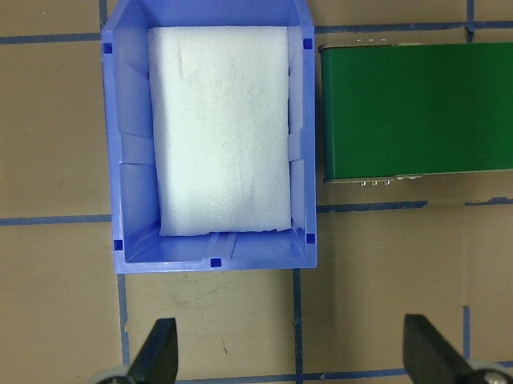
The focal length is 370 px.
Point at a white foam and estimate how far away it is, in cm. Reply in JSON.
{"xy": [220, 78], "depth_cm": 46.2}
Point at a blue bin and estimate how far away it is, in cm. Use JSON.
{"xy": [141, 251], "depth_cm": 40.5}
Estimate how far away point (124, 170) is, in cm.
37.6
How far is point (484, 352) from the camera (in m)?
0.533
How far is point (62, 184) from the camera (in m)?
0.498
